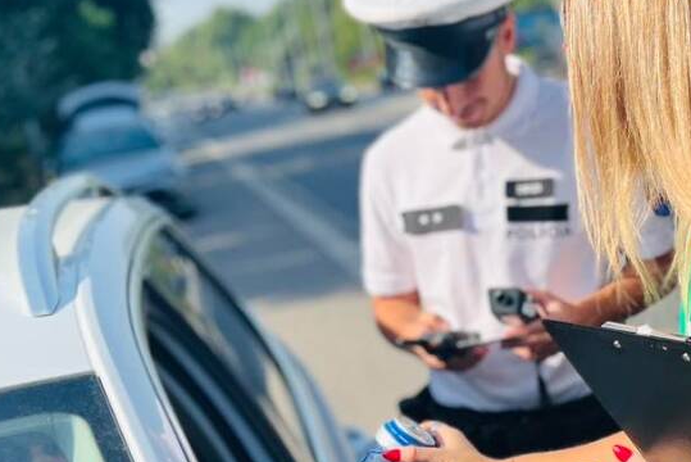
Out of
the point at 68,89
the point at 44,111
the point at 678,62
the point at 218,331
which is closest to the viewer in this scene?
the point at 678,62

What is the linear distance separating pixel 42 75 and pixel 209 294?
60.0 feet

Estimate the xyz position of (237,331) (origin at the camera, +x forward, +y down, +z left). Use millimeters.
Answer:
(3558, 275, 292)

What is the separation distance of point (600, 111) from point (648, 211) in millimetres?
171

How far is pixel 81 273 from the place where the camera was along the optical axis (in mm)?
2129

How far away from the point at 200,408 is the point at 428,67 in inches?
33.2

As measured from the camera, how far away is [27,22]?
2065 cm

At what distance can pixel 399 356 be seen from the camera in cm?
773

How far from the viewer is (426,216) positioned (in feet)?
9.32

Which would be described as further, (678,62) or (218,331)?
(218,331)

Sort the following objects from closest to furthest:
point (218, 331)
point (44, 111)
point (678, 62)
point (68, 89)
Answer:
point (678, 62) → point (218, 331) → point (44, 111) → point (68, 89)

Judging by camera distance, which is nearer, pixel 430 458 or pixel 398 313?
pixel 430 458

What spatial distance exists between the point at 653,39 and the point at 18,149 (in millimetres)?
20785

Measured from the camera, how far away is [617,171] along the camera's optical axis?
157cm

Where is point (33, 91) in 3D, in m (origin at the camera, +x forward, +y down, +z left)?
(19.75, -2.03, 4.56)

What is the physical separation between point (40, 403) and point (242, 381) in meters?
1.36

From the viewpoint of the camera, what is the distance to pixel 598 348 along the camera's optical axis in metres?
1.54

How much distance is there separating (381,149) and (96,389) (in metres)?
1.33

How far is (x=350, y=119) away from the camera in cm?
3790

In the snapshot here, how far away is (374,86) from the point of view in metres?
72.7

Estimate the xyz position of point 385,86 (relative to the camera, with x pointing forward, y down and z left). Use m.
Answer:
(3.38, -0.37, -0.10)

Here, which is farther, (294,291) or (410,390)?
(294,291)

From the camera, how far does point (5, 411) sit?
1.77 metres
